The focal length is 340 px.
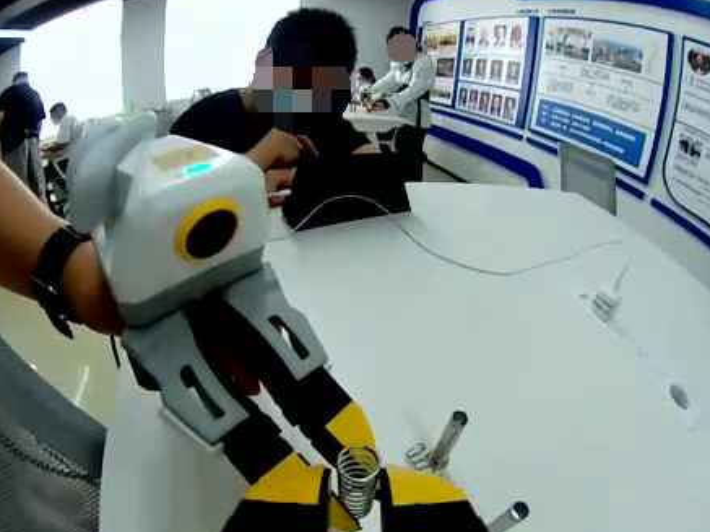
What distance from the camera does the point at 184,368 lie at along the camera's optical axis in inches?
4.91

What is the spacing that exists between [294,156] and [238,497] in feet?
1.75

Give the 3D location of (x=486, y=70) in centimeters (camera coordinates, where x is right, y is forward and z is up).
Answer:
(126.3, 278.9, 195.0)

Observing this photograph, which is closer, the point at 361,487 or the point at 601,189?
the point at 361,487

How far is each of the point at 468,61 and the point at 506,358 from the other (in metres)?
3.67

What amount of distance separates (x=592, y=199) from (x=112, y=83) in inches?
193.45

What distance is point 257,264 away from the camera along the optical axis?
166 mm

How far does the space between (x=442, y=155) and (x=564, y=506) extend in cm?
407.9

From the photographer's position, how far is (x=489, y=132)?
297.1 centimetres

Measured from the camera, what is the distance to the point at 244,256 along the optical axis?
0.15m

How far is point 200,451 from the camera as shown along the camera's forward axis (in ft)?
0.69

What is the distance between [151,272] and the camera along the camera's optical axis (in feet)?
0.36

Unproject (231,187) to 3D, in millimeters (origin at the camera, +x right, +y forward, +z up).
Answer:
(-46, 120, 30)

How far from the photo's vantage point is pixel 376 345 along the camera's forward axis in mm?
323

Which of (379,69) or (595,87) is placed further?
(379,69)

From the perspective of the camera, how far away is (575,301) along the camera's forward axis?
413 millimetres

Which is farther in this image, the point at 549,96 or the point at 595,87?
the point at 549,96

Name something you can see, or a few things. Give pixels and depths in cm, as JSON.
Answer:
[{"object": "pins", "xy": [447, 438], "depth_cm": 19.5}]
